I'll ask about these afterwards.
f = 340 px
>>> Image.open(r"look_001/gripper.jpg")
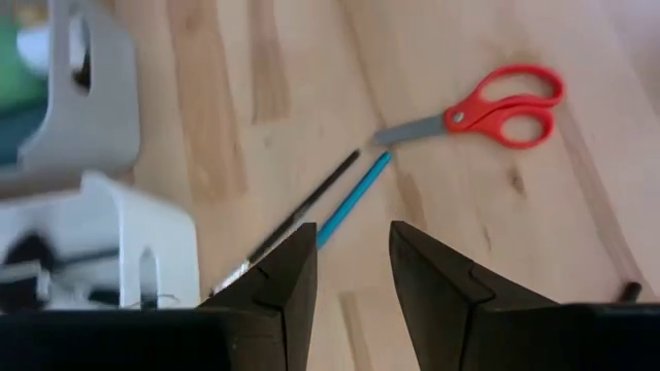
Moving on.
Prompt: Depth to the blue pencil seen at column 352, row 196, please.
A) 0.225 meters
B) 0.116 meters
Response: A)

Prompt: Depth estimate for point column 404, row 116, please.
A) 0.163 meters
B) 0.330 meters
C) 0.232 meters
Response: C)

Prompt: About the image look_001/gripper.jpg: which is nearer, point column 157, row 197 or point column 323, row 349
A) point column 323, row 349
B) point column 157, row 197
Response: A)

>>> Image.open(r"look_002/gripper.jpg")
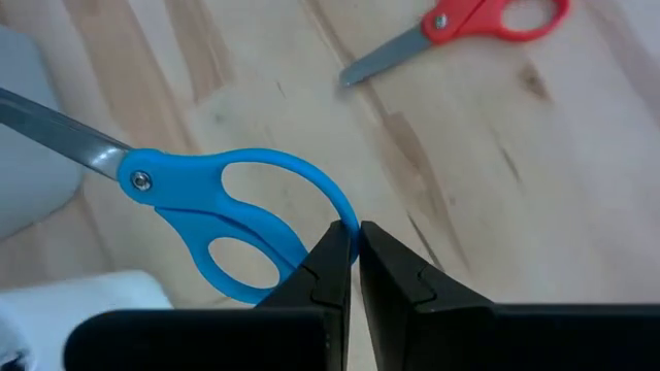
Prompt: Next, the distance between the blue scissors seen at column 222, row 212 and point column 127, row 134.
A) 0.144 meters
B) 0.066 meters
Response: A)

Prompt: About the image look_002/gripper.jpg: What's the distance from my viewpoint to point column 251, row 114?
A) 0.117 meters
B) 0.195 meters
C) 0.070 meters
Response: B)

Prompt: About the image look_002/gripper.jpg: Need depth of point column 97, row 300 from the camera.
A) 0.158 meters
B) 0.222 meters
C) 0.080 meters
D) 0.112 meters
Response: A)

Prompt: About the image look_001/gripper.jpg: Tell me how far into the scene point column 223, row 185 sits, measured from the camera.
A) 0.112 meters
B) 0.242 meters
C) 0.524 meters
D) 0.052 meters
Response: B)

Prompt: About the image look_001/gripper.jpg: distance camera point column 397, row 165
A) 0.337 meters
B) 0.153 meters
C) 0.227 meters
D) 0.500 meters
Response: C)

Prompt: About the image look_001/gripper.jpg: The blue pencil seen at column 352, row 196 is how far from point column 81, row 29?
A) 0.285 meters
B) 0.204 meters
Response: B)

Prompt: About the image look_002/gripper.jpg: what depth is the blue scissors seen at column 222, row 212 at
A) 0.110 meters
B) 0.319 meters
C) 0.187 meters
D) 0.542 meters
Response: A)

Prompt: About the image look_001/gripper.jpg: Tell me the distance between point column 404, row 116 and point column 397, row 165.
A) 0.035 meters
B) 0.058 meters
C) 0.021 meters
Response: A)

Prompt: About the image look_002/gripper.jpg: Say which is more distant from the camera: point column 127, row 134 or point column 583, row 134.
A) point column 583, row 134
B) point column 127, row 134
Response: B)

